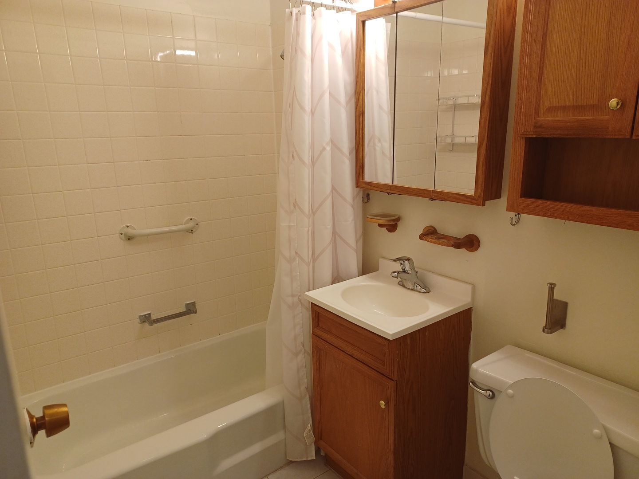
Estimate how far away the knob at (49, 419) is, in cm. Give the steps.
Edges: (29, 424), (69, 417)
Real size ≈ 7.1 cm
Size in the image = √((69 - 29)² + (424 - 417)²) = 41 px
Focal length ≈ 460 px
Distance = focal length · real size / size in the image = 460 · 7.1 / 41 = 79.7 cm
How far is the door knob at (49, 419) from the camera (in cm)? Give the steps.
Edges: (29, 424), (69, 418)
Real size ≈ 7.1 cm
Size in the image = √((69 - 29)² + (424 - 418)²) = 40 px
Distance = focal length · real size / size in the image = 460 · 7.1 / 40 = 81.7 cm
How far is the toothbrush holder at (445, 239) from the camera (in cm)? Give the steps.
Edges: (422, 232), (480, 244)
Real size ≈ 22.5 cm
Size in the image = √((480 - 422)² + (244 - 232)²) = 59 px
Distance = focal length · real size / size in the image = 460 · 22.5 / 59 = 175.4 cm
